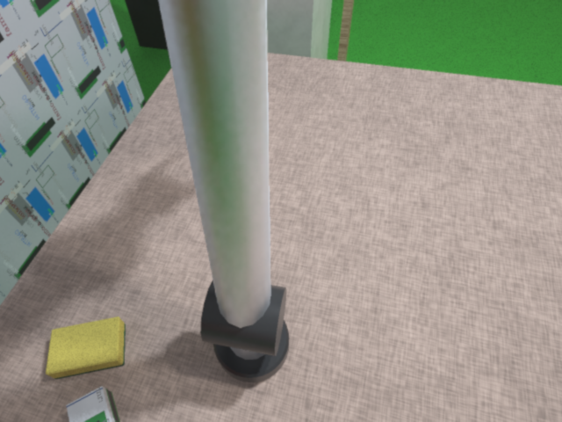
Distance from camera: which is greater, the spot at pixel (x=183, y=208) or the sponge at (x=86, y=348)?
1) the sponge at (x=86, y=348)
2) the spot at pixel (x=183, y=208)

2) the spot at pixel (x=183, y=208)

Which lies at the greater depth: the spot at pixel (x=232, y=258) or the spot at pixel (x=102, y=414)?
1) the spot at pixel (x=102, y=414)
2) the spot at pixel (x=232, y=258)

1) the spot at pixel (x=102, y=414)

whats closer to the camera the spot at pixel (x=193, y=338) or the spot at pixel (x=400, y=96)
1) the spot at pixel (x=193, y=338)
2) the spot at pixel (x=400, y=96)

1) the spot at pixel (x=193, y=338)

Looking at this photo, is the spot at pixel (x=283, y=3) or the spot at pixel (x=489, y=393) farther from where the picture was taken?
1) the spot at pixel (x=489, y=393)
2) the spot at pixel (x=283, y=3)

2) the spot at pixel (x=283, y=3)

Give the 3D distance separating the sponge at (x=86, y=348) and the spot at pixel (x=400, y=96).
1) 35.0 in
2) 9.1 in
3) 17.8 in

1) 35.0 in

